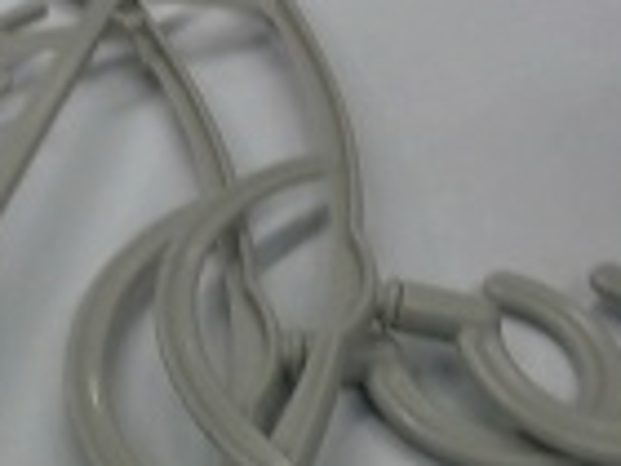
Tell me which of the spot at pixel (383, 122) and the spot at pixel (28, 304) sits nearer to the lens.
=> The spot at pixel (28, 304)
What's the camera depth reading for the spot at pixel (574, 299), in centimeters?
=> 26.5 cm
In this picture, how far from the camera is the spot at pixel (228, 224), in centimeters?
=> 25.6 cm
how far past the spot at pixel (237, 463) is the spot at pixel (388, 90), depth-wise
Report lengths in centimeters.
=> 14.6 cm
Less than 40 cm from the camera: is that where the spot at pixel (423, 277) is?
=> Yes
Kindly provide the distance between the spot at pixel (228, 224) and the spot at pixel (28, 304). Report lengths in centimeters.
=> 5.8 cm
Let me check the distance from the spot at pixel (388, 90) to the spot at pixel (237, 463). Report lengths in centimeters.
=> 17.9 cm
